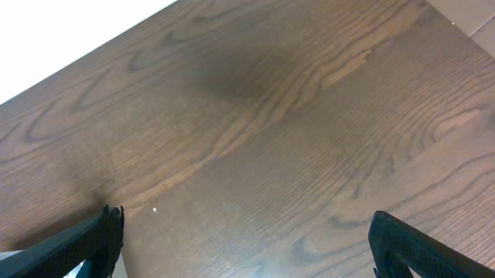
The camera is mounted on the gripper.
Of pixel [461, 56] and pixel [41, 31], pixel [461, 56] is lower.
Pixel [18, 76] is 3.2 centimeters above the table.
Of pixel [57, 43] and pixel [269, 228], pixel [57, 43] is higher.
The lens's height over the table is 42.4 centimeters.
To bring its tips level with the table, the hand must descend 32.4 centimeters.
